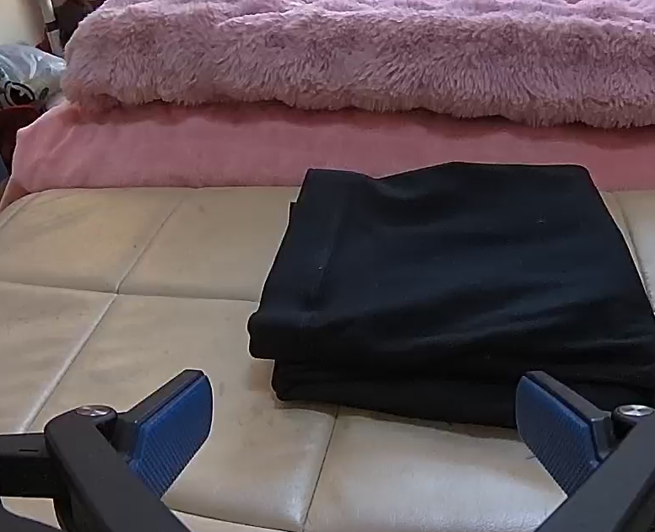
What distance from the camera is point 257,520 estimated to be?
12.26 inches

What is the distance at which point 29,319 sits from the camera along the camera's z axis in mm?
471

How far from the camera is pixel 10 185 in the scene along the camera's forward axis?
0.677 metres

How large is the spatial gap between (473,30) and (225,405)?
1.335 ft

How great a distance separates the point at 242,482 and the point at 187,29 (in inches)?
18.50

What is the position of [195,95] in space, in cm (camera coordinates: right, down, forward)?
(-13.9, -17.7, 63.2)

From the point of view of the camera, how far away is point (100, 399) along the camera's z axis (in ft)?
1.292

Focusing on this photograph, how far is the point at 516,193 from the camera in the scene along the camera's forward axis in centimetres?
45.2

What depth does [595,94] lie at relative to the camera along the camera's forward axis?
0.533 m

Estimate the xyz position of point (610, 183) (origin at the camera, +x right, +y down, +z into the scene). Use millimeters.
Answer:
(252, -72, 518)

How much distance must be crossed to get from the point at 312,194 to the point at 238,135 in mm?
188

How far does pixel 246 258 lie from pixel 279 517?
0.237 metres

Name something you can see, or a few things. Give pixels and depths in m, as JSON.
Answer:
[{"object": "fluffy pink blanket", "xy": [529, 23], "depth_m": 0.545}, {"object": "black pants", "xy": [457, 288], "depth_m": 0.382}, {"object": "cream leather bench", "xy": [65, 335], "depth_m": 0.450}]

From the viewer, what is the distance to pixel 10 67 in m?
1.399

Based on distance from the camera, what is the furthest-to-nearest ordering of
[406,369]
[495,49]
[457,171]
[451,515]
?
[495,49] → [457,171] → [406,369] → [451,515]

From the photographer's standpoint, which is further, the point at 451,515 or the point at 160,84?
the point at 160,84

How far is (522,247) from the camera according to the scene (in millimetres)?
414

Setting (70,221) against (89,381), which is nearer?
(89,381)
